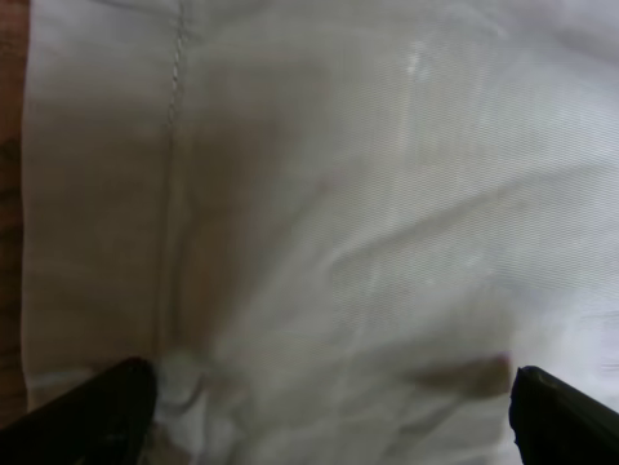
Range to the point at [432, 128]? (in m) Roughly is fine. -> about 0.10m
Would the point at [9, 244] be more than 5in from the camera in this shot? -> no
